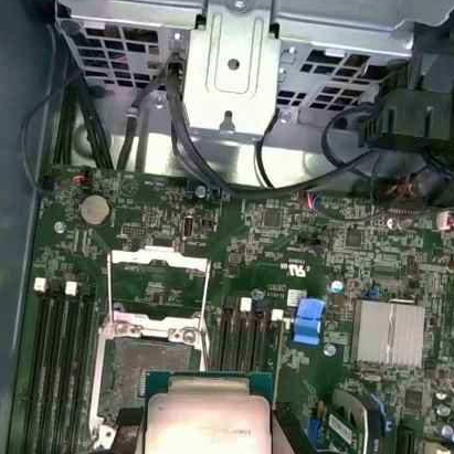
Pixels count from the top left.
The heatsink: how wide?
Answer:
The physical width of the heatsink comes out to 4.6cm.
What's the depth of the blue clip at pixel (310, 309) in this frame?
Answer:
The blue clip at pixel (310, 309) lies at roughly 29.6cm from the camera.
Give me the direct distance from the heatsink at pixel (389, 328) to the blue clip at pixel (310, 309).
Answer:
The estimated distance from the blue clip at pixel (310, 309) to the heatsink at pixel (389, 328) is 5.3cm.
